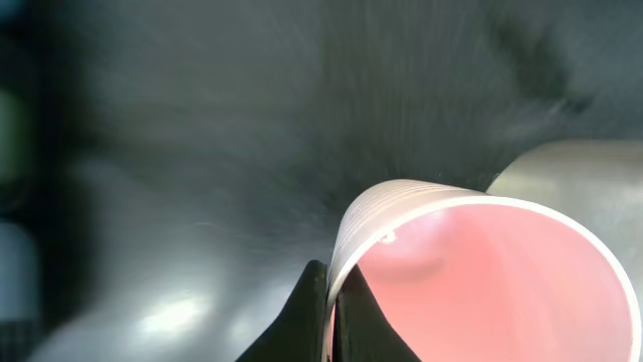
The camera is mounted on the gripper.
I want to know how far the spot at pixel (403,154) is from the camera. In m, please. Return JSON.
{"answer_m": 0.240}
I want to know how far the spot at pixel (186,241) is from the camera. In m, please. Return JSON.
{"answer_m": 0.213}
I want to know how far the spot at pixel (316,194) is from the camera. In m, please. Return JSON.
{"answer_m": 0.228}
